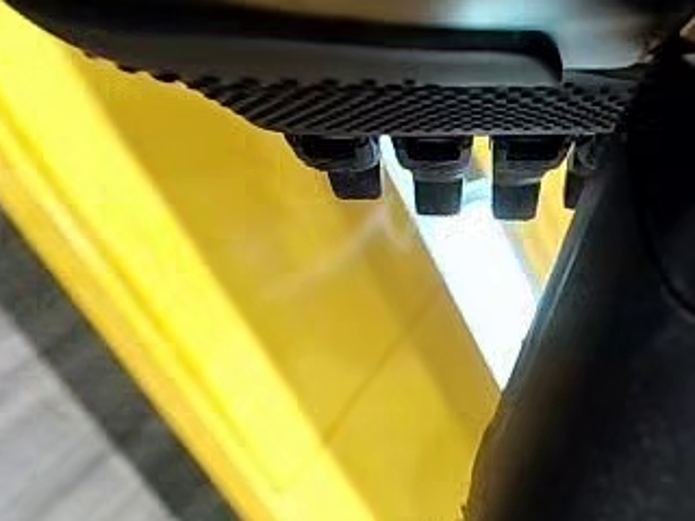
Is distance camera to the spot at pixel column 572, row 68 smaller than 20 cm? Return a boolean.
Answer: True
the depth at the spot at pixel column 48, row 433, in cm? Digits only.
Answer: 73
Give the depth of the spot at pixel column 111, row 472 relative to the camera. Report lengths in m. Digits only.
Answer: 0.76
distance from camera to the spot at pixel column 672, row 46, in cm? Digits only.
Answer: 5
